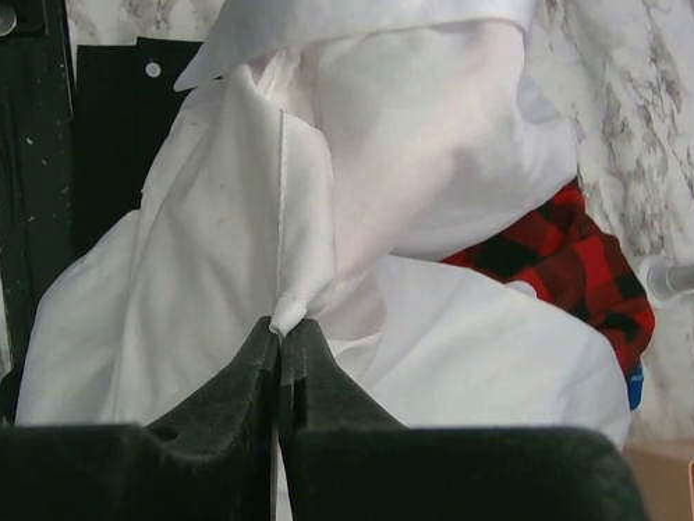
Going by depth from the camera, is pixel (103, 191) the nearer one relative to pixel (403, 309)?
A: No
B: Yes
A
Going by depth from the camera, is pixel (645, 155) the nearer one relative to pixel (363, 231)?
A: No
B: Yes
A
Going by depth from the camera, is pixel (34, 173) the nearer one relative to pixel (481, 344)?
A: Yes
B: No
B
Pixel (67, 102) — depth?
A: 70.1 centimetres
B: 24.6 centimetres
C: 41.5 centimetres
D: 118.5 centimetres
C
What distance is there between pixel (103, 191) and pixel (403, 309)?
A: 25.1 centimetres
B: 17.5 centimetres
A
